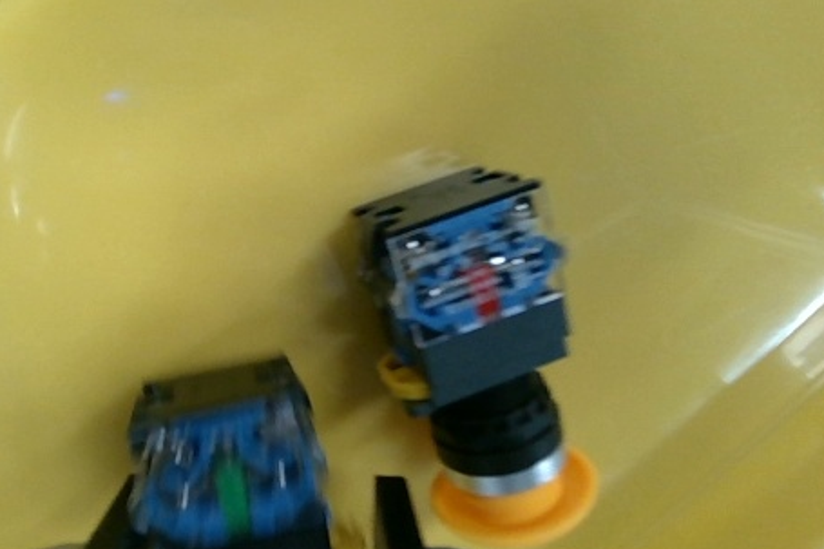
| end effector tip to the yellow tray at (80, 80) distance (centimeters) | 10.5 |
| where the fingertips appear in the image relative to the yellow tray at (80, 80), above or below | below |
